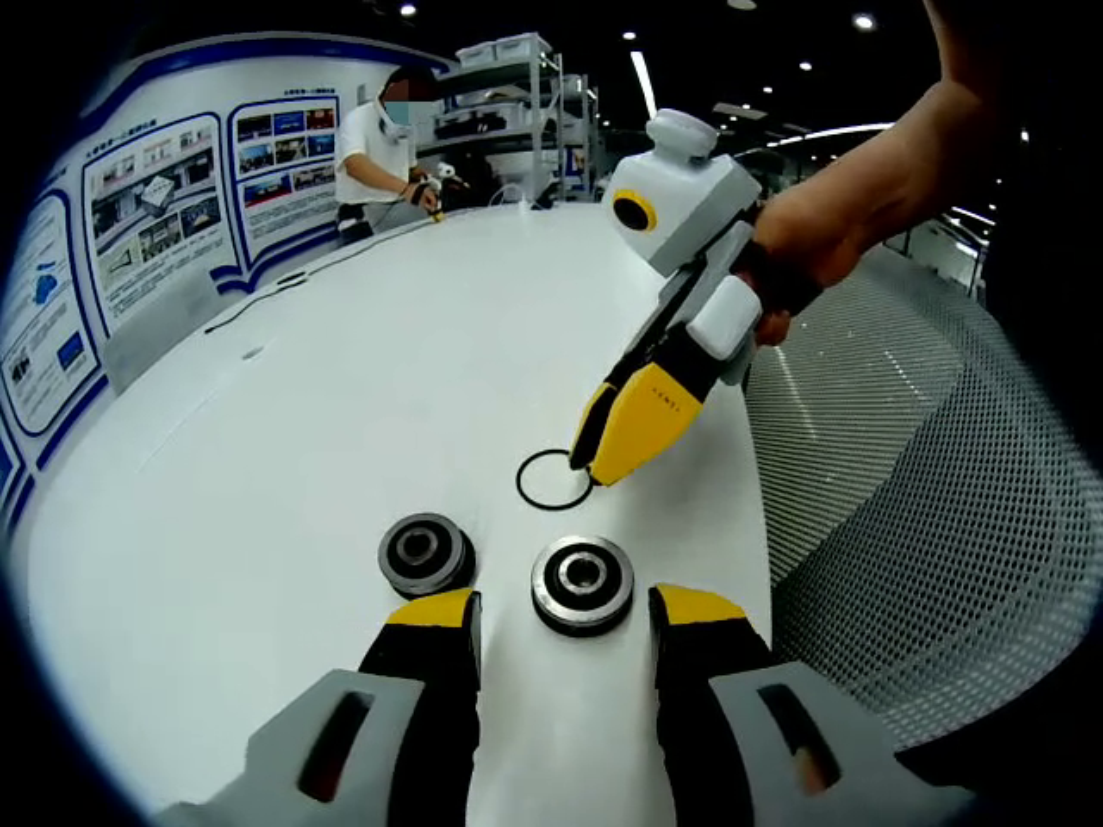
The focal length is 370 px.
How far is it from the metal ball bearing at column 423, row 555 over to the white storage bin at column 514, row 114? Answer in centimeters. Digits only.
271
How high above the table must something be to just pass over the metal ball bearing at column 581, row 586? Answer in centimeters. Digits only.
2
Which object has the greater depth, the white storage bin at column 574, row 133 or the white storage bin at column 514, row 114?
white storage bin at column 574, row 133
